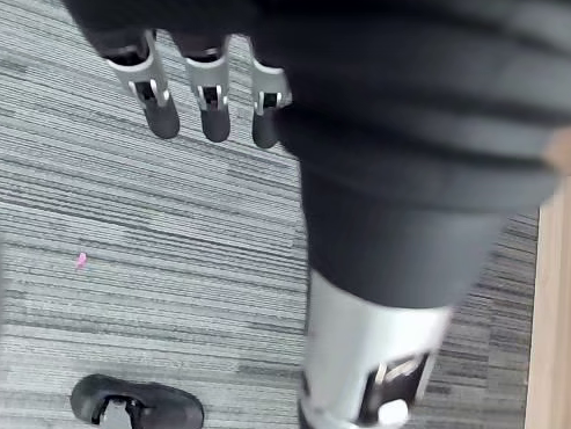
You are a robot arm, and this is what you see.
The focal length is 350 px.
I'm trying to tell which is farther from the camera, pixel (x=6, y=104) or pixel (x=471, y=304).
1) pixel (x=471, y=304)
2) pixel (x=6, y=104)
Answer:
1)
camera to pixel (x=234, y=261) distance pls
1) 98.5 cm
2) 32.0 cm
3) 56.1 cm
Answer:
3)
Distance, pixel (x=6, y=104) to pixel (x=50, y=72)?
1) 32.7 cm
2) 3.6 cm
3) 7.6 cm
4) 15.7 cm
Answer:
3)
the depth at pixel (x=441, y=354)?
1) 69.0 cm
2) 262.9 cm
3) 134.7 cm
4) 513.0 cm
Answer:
1)
